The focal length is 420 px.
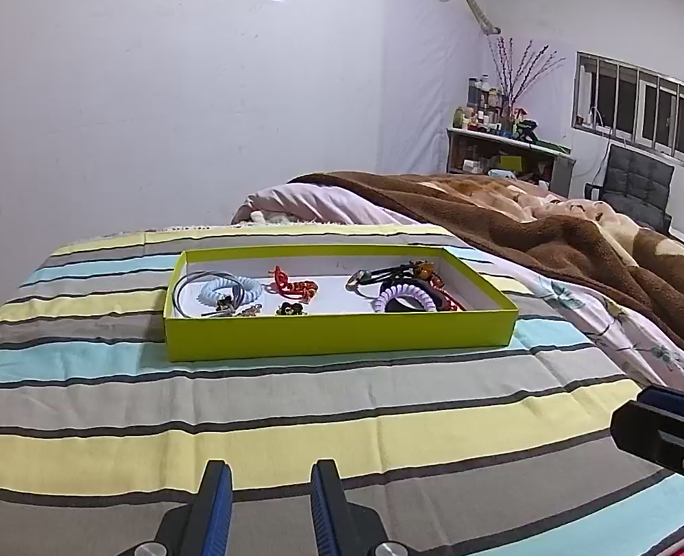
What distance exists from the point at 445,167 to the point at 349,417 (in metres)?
2.622

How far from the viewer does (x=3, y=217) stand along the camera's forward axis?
0.988m

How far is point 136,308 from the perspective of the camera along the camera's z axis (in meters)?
0.348

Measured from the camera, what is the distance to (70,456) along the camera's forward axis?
17.9cm

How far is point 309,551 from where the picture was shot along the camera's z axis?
0.495ft

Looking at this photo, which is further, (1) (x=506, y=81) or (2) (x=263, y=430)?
(1) (x=506, y=81)

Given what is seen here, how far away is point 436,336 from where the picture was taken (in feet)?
1.045

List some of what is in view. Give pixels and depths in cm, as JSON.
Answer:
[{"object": "striped cloth", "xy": [212, 432], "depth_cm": 21.6}]

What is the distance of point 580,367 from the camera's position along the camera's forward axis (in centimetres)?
31.9

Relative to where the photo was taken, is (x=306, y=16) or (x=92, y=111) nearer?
(x=92, y=111)

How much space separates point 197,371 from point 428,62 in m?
2.436

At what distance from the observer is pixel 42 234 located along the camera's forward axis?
109.9 centimetres

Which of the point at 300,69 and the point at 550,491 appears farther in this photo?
the point at 300,69

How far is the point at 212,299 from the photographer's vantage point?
0.354 metres

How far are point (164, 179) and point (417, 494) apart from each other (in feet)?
4.676

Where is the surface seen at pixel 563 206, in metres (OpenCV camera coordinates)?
(0.698, -0.251, 1.188)

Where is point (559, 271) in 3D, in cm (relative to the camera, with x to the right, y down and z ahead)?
(39.7, -3.0, 69.9)

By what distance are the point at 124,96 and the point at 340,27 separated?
3.390 ft
